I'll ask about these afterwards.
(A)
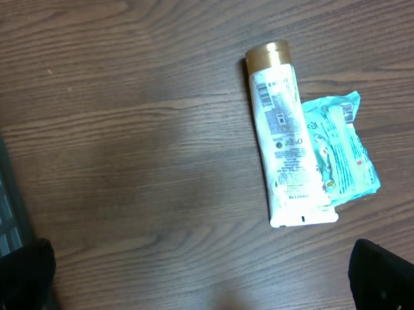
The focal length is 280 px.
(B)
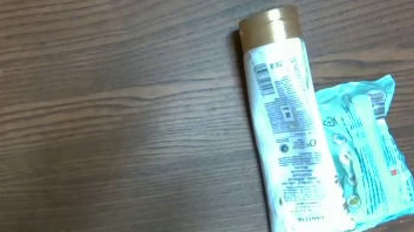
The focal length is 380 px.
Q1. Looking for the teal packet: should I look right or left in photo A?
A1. Right

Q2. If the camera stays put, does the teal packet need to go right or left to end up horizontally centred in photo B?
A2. Left

